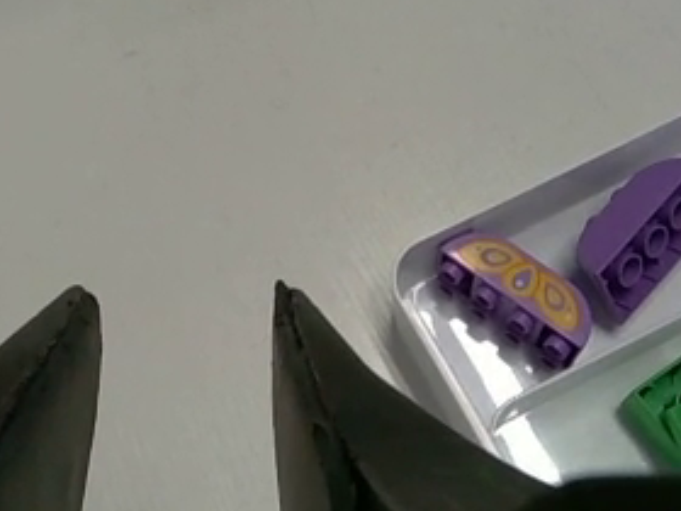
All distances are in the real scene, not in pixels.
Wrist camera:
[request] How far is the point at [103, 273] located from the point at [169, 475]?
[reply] about 9.4cm
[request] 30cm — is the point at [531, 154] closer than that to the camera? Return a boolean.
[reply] false
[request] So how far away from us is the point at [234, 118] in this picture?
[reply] about 44.3cm
